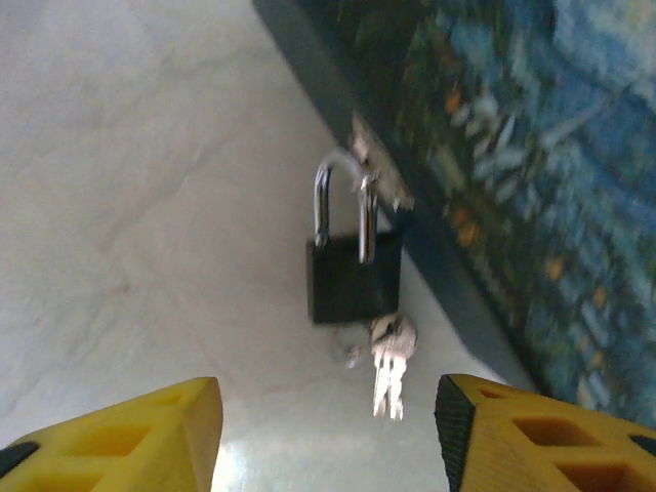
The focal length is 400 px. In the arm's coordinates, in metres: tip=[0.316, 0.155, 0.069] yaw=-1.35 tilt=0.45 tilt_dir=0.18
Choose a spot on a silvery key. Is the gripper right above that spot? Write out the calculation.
Silvery key: pixel (393, 343)
Going straight down, the gripper lands at: (325, 339)
Gap right in the image ≈ 0.026 m
Gap up in the image ≈ -0.002 m
Image right, in the arm's axes = (cos(yaw), sin(yaw)) = (cos(-1.35), sin(-1.35)) = (0.219, -0.976)
Image up, in the arm's axes = (-sin(yaw), cos(yaw)) = (0.976, 0.219)
Move = gap right × image right + gap up × image up = 0.026 × (0.219, -0.976) + (-0.002) × (0.976, 0.219) = (0.004, -0.026) m
Goal = tip + move = (0.316, 0.155) + (0.004, -0.026) = (0.320, 0.129) m
Distance to move = √(0.004² + (-0.026)²) = 0.026 m
Lined up (within 0.02 m)? 0.026 ≥ 0.02, so no
